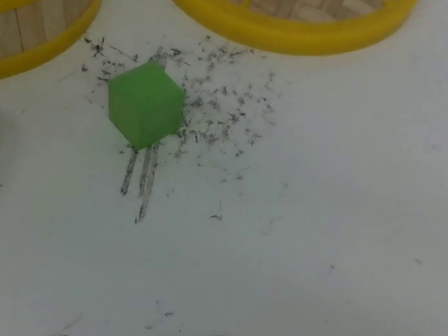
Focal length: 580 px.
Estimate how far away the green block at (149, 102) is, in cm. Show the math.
True span ≈ 4.9 cm
Edge pixels: (112, 121), (180, 87)
Span in pixels = √((180 − 112)² + (121 − 87)²) = 76 px
Distance = focal length × true span ÷ span in pixels = 580 × 4.9 ÷ 76 = 37.4 cm
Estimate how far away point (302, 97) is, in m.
0.404
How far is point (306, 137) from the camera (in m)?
0.385
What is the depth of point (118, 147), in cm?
37.0
